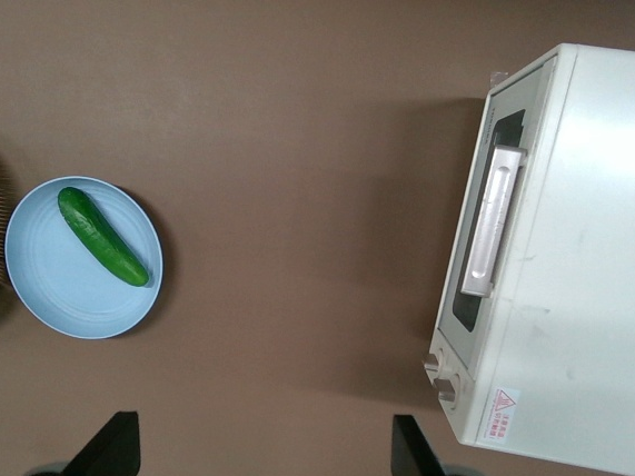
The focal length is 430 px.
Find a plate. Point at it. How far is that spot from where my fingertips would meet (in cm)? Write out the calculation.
Where the fingertips would meet: at (273, 414), depth ≈ 15.5 cm
Plate: at (71, 294), depth ≈ 62.1 cm
Ahead = object depth - fingertip depth = 62.1 - 15.5 = 46.6 cm
Right of the fingertips ≈ -32.4 cm
Down from the fingertips ≈ -1.5 cm
Straight-line distance = √(ahead² + right² + down²) = √(46.6² + (-32.4)² + (-1.5)²) = 56.8 cm
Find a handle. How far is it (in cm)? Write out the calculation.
Location: (507, 158)
Edge pixels: (473, 295), (510, 147)
Size in the image = √((510 - 473)² + (295 - 147)²) = 153 px
Real size ≈ 13.4 cm
Distance = focal length · real size / size in the image = 430 · 13.4 / 153 = 37.7 cm
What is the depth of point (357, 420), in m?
0.627
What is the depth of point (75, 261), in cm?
61.2
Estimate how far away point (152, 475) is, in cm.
67.0
